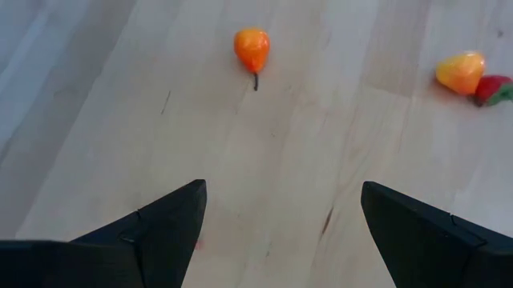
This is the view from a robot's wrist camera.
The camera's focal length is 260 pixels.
Q1. To line the orange pear-shaped fruit at (252, 48) up vertically with the red strawberry at (493, 90) in the picture, must the orange pear-shaped fruit at (252, 48) slide to the left? Answer in JSON.
A1. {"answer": "no"}

Q2. Viewing this photo upside down, on which side of the red strawberry at (493, 90) does the orange pear-shaped fruit at (252, 48) appear: right or left? Answer in JSON.
A2. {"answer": "right"}

Q3. Which half of the photo, left or right, would you crop off to keep the orange-yellow fruit at (461, 73)? Answer in JSON.
A3. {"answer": "left"}

